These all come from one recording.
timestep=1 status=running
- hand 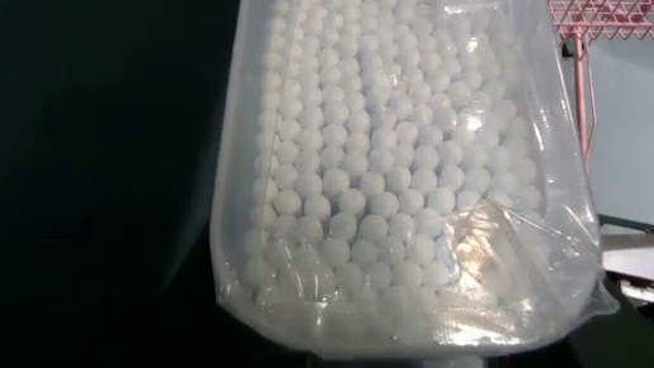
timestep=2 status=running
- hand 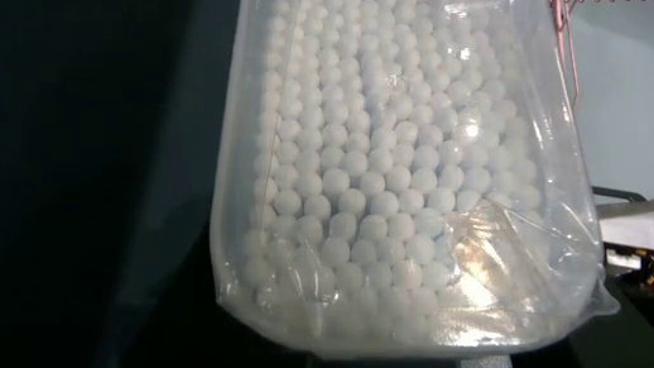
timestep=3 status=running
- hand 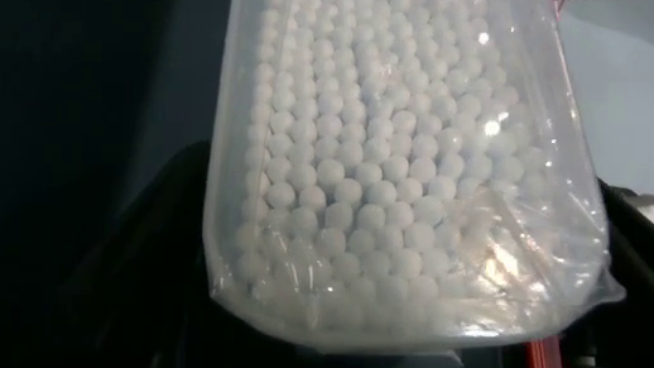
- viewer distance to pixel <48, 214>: 168 millimetres
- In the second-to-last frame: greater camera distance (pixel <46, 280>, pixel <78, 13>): pixel <78, 13>
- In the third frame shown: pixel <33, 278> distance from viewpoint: 158 millimetres
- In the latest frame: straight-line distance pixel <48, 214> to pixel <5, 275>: 26 millimetres
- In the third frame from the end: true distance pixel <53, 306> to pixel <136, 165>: 75 millimetres
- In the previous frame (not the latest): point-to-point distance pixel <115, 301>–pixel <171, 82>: 95 millimetres
